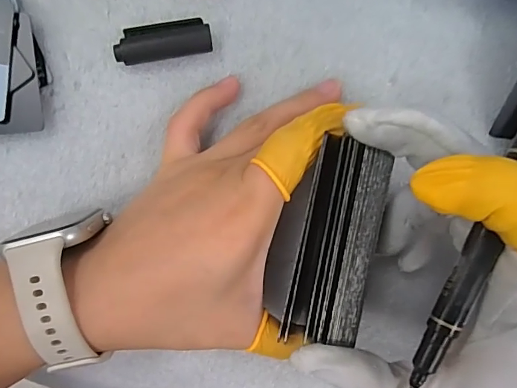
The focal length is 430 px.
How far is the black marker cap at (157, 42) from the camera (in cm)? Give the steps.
Edges: (113, 50), (211, 34)
Physical size ≈ 4.6 cm
Size in pixels = √((211 − 113)² + (50 − 34)²) = 99 px
Depth = focal length × physical size ÷ size in pixels = 430 × 4.6 ÷ 99 = 20.0 cm
